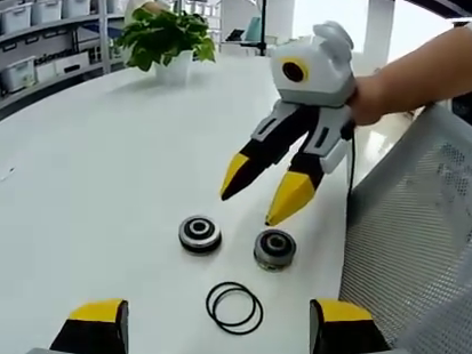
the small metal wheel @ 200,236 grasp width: 4.2 cm
